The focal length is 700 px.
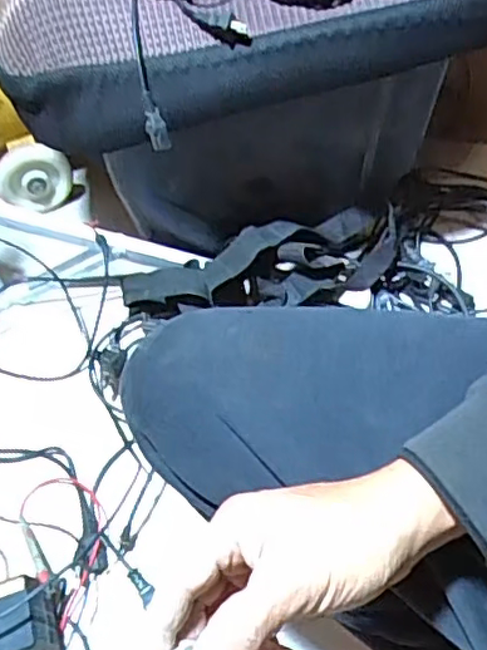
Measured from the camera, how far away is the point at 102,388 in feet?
2.916

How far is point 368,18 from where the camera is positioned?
27.63 inches

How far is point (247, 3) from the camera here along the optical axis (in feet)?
2.385

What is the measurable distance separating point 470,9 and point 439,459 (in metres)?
0.542

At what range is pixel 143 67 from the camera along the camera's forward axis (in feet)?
2.412

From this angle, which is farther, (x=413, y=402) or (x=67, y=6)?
(x=67, y=6)

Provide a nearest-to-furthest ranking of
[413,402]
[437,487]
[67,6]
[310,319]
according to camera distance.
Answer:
[437,487] < [413,402] < [310,319] < [67,6]

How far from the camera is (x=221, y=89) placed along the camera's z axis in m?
0.727

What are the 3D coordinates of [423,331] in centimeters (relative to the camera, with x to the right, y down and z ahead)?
(10.7, 0.5, 41.9)

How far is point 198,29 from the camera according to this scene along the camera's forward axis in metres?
0.714

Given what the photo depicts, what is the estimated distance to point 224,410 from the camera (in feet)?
1.413

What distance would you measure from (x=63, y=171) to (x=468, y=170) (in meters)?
0.609

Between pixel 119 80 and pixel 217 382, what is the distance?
1.421 ft

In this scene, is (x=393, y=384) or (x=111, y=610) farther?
(x=111, y=610)

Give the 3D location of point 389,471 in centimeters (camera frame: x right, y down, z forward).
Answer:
(7.3, 7.3, 34.5)

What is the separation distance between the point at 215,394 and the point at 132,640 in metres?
0.421

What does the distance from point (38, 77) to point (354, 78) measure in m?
0.327

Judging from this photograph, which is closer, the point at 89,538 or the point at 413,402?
the point at 413,402

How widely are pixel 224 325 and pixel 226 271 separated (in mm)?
422

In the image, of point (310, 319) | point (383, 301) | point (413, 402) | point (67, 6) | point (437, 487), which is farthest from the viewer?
point (383, 301)

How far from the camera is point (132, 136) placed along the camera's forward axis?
0.784 m

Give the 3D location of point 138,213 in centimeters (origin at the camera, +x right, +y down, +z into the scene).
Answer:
(-13.8, -14.4, 94.4)

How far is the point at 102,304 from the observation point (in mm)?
985
